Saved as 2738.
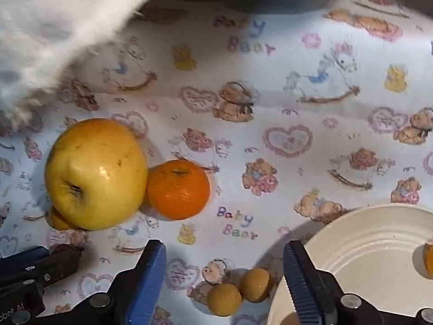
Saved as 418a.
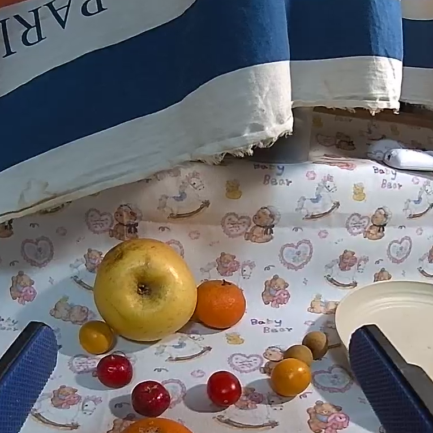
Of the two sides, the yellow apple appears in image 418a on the left.
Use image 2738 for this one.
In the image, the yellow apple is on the left.
